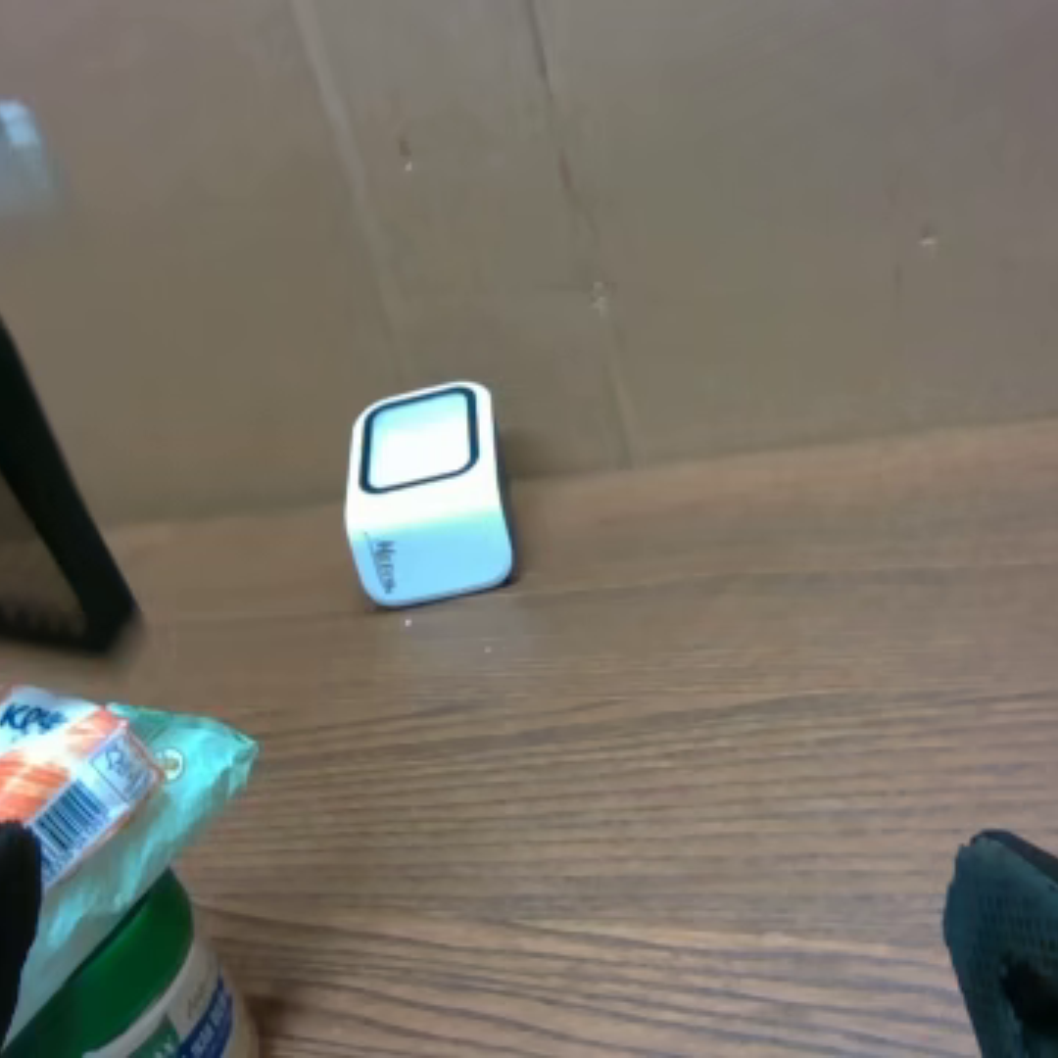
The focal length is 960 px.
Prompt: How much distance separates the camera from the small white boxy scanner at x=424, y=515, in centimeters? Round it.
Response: 53 cm

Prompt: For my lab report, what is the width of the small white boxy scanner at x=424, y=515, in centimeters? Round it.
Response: 9 cm

